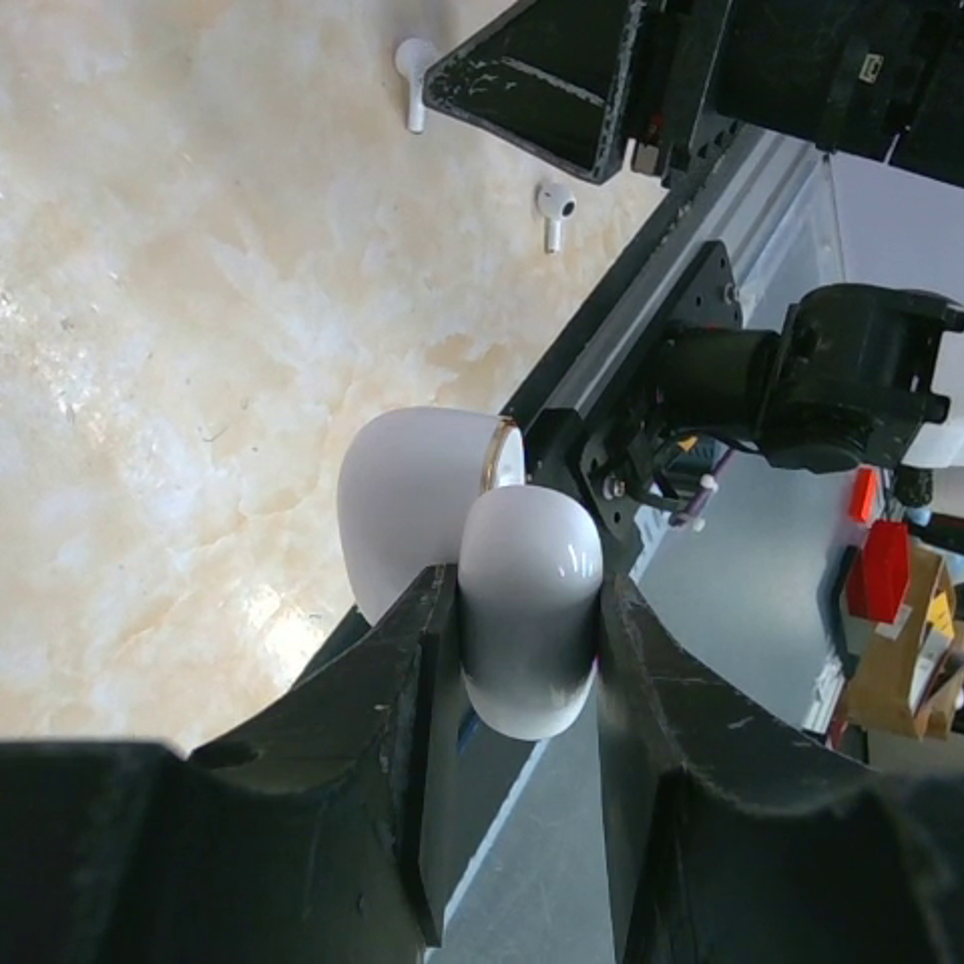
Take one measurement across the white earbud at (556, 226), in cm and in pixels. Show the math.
Real size ≈ 3.1 cm
Endpoints: (556, 183), (556, 252)
Apparent size = 252 − 183 = 69 px
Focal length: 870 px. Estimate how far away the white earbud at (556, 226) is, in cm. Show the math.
Distance = focal length × real size ÷ apparent size = 870 × 3.1 ÷ 69 = 39.1 cm
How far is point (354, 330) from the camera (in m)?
0.32
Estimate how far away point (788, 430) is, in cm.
42.7
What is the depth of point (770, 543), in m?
0.70
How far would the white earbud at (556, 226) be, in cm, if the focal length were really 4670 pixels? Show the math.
Distance = focal length × real size ÷ apparent size = 4670 × 3.1 ÷ 69 = 209.8 cm
